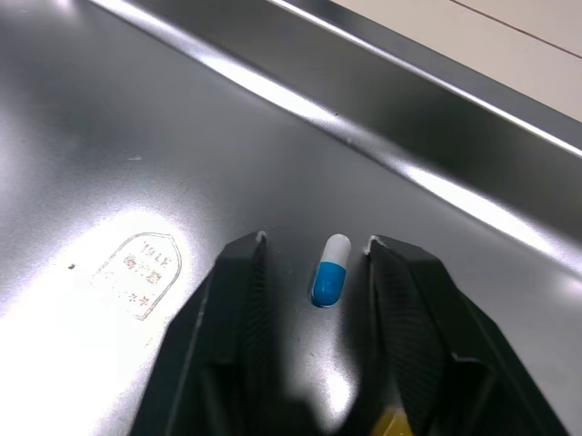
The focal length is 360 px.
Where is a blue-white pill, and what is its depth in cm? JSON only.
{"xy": [326, 291], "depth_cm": 9.9}
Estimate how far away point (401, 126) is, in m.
0.113
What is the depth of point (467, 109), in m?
0.101
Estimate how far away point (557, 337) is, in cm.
10.2
